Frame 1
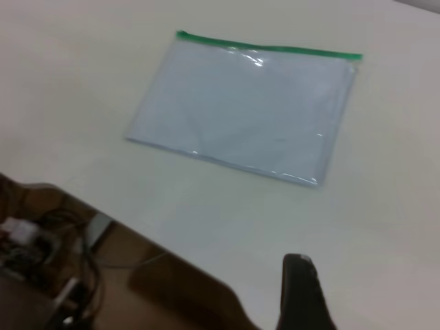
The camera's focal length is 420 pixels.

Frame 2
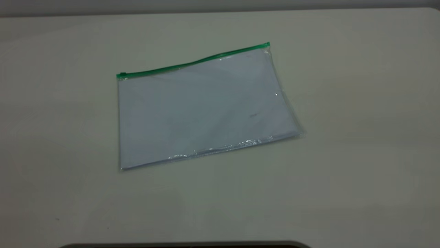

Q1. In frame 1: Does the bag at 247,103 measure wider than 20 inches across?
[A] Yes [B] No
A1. B

